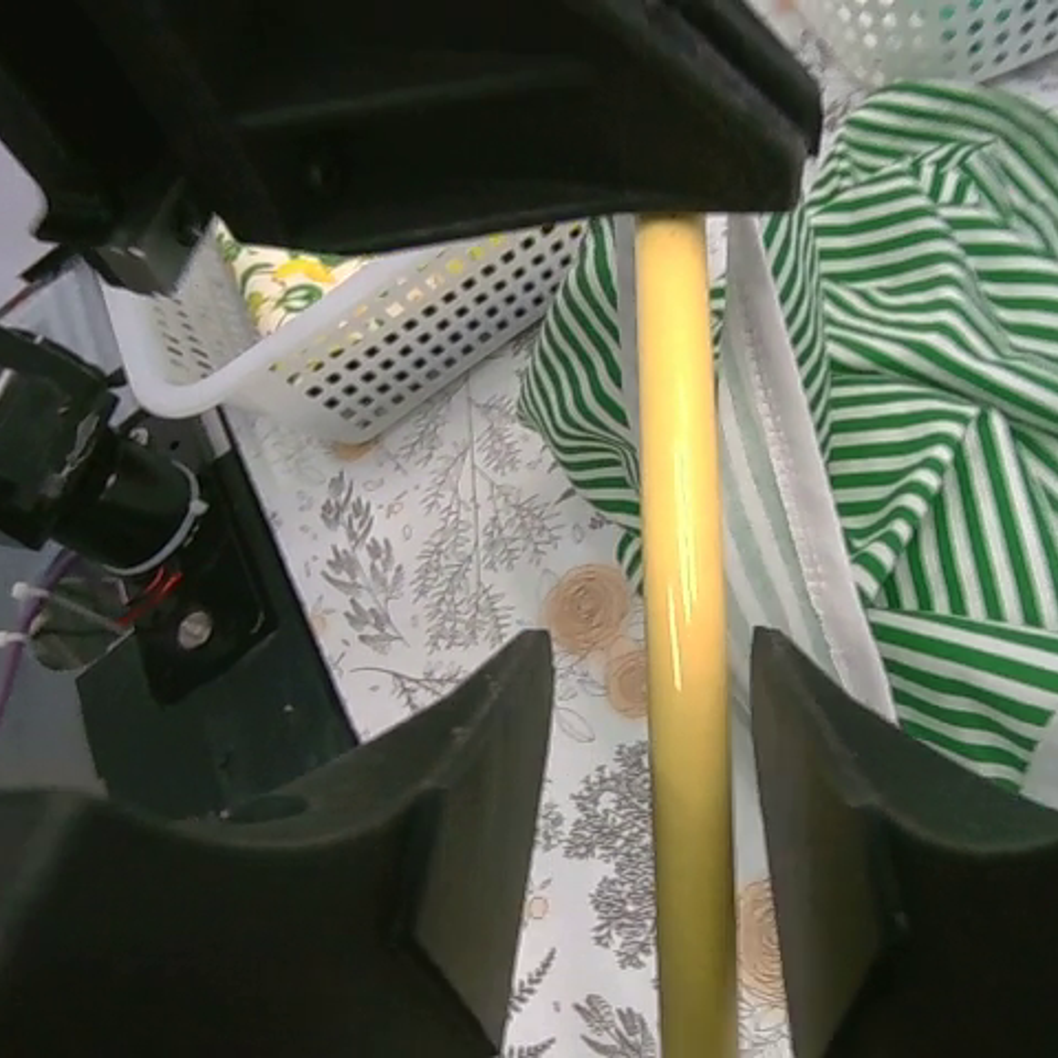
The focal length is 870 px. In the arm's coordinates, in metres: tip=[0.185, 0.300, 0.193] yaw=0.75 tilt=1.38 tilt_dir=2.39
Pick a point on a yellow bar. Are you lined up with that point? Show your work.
Yellow bar: at (684, 574)
Spot straight below the gripper: (823, 825)
Gap right in the picture ≈ 0.014 m, ignoring height (the point only appears left of the landing spot because of the viewpoint)
Gap up in the picture ≈ 0.002 m
Picture right, in the arm's axes = (cos(yaw), sin(yaw)) = (cos(0.75), sin(0.75)) = (0.732, 0.682)
Picture up, in the arm's axes = (-sin(yaw), cos(yaw)) = (-0.682, 0.732)
Move = gap right × picture right + gap up × picture up = 0.014 × (0.732, 0.682) + 0.002 × (-0.682, 0.732) = (0.009, 0.011) m
Target = tip + move = (0.185, 0.300) + (0.009, 0.011) = (0.194, 0.311) m
Length of the move = √(0.009² + 0.011²) = 0.014 m
Lined up (within 0.02 m)? 0.014 < 0.02, so yes
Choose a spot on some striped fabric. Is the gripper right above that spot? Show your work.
Striped fabric: at (1001, 340)
Spot straight below the gripper: (823, 825)
Gap right in the picture ≈ 0.083 m
Gap up in the picture ≈ 0.149 m
Picture right, in the arm's axes = (cos(yaw), sin(yaw)) = (cos(0.75), sin(0.75)) = (0.732, 0.682)
Picture up, in the arm's axes = (-sin(yaw), cos(yaw)) = (-0.682, 0.732)
Move = gap right × picture right + gap up × picture up = 0.083 × (0.732, 0.682) + 0.149 × (-0.682, 0.732) = (-0.041, 0.166) m
Target = tip + move = (0.185, 0.300) + (-0.041, 0.166) = (0.144, 0.466) m
Length of the move = √((-0.041)² + 0.166²) = 0.171 m
Lined up (within 0.02 m)? 0.171 ≥ 0.02, so no
